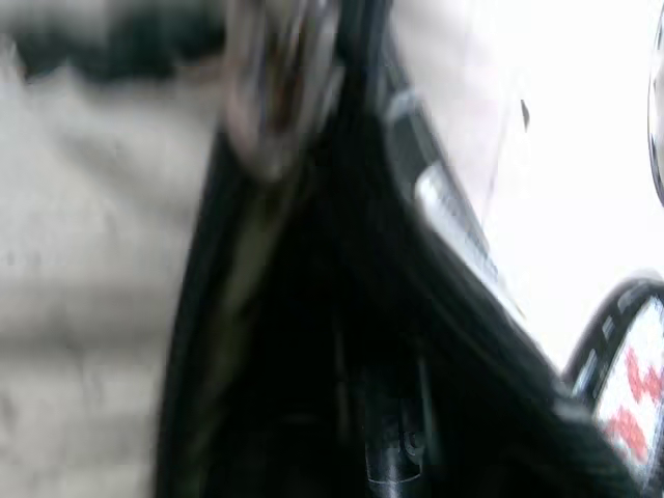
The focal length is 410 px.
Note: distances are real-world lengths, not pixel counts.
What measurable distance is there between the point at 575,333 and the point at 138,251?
0.279 meters

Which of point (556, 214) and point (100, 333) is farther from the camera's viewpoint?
point (556, 214)

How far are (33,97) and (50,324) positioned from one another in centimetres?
5.5

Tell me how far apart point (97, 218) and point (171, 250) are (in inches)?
0.82

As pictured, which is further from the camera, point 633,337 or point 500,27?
point 633,337

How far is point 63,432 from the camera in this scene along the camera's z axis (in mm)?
105

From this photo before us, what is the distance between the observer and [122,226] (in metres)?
0.108

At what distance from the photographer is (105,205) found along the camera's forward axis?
105 millimetres

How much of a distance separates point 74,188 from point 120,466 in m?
0.077

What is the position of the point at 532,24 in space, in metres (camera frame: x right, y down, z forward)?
(0.105, -0.115, 0.206)

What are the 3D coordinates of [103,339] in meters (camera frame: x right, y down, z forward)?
(-0.060, 0.024, 0.108)

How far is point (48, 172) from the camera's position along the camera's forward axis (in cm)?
9.7

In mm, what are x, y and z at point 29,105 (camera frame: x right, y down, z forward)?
(-69, -33, 93)

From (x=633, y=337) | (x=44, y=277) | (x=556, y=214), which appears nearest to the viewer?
(x=44, y=277)

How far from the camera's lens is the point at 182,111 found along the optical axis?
0.368ft

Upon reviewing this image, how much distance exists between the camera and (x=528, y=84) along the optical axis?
0.690 feet

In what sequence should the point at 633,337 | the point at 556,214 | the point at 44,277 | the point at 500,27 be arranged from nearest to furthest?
the point at 44,277 → the point at 500,27 → the point at 556,214 → the point at 633,337

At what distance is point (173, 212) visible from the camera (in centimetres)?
11.5

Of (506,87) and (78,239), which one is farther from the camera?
(506,87)

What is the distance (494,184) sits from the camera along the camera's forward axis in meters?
0.203

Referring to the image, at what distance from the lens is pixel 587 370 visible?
0.261m

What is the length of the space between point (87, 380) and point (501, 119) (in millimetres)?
202

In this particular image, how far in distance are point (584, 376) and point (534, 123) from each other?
16.4cm
